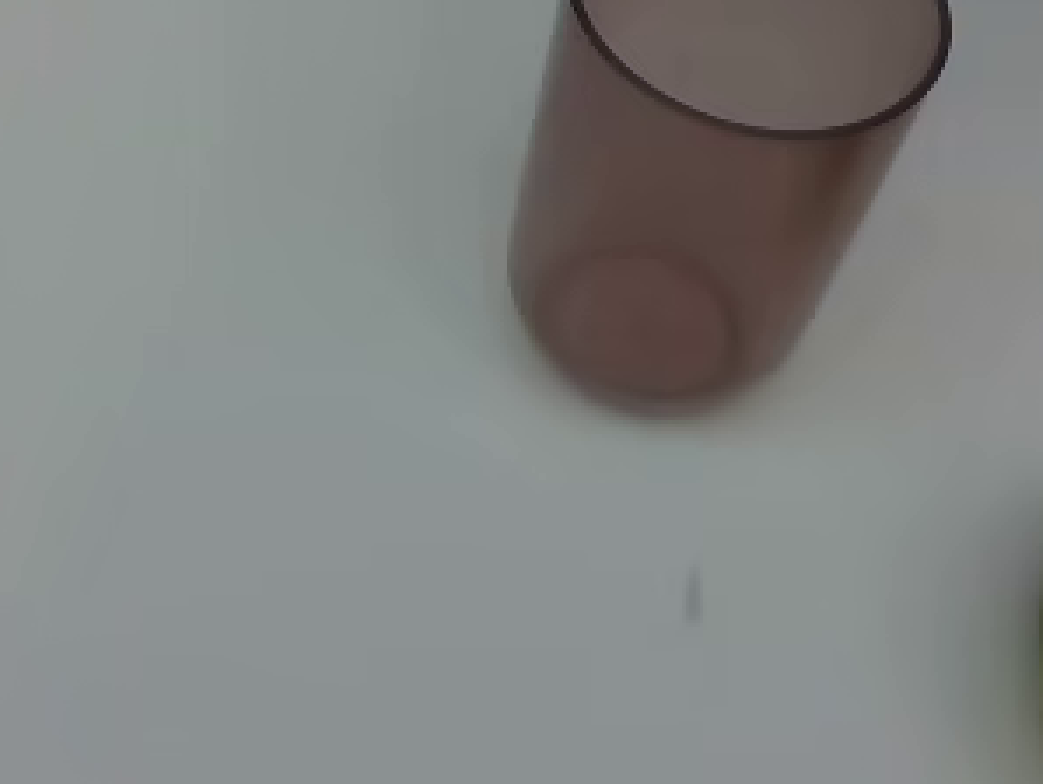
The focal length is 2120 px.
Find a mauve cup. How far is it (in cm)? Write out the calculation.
Pixel: (754, 36)
Edge pixels: (552, 60), (862, 215)
Span in the image = √((862 − 552)² + (215 − 60)²) = 347 px
True span ≈ 6.4 cm
Depth = focal length × true span / span in the image = 2120 × 6.4 / 347 = 39.1 cm
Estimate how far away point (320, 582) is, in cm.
40.5
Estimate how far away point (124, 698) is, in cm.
38.6
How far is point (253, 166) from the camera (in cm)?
46.4
